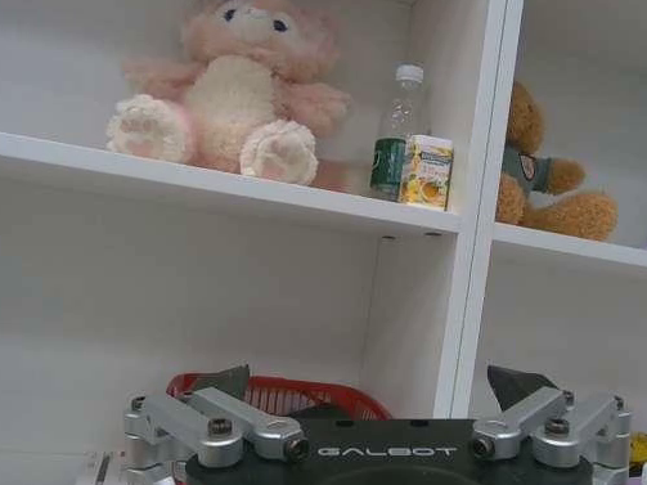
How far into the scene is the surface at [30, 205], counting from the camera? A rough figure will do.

0.62 m, roughly.

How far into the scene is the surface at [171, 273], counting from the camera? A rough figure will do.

0.66 m, roughly.

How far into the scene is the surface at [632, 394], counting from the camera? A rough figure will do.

0.82 m, roughly.

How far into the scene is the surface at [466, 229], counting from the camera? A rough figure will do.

0.49 m, roughly.

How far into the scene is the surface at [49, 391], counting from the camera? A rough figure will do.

0.62 m, roughly.

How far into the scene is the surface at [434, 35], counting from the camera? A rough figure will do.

0.63 m, roughly.

